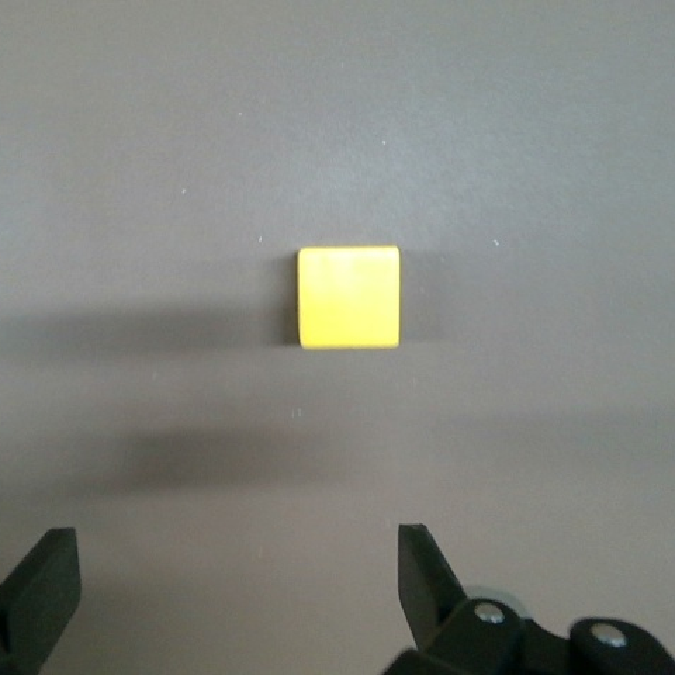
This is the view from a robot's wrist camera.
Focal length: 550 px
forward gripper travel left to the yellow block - 0.108 m
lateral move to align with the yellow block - 0.047 m to the right
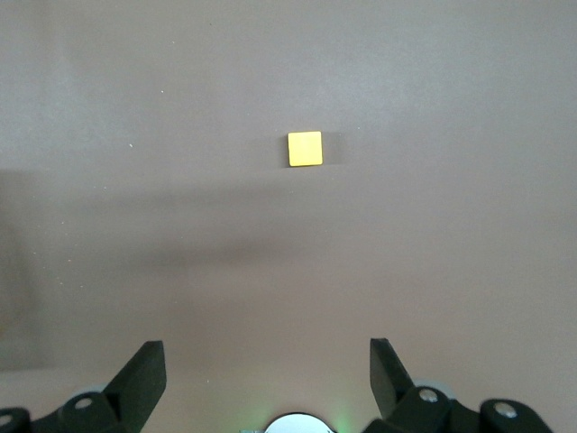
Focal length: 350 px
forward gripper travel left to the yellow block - 0.377 m
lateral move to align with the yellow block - 0.036 m to the right
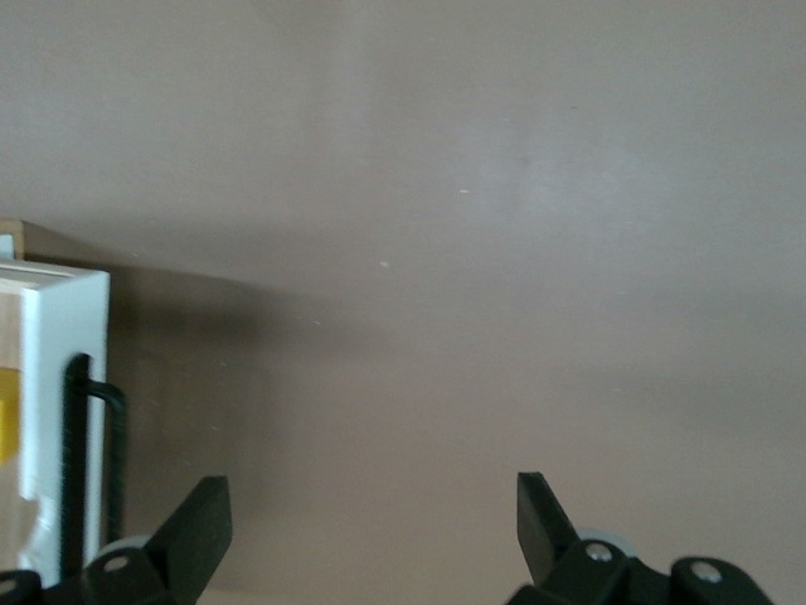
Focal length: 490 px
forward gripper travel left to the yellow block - 0.198 m
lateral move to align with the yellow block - 0.283 m to the left
